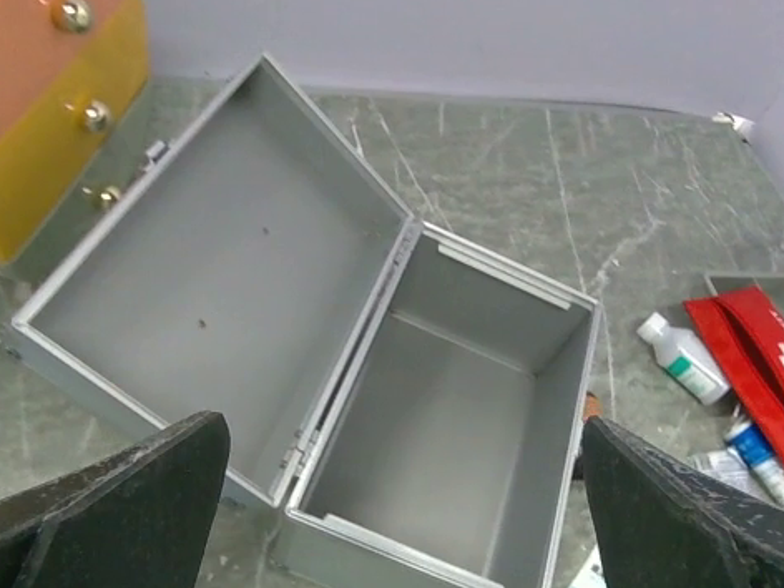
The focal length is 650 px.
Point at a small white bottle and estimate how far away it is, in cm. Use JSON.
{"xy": [680, 347], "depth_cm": 62.8}
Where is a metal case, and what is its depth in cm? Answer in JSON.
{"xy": [394, 372], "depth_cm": 56.2}
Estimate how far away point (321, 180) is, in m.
0.482
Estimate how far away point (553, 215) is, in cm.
73.8
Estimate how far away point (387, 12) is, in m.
0.695
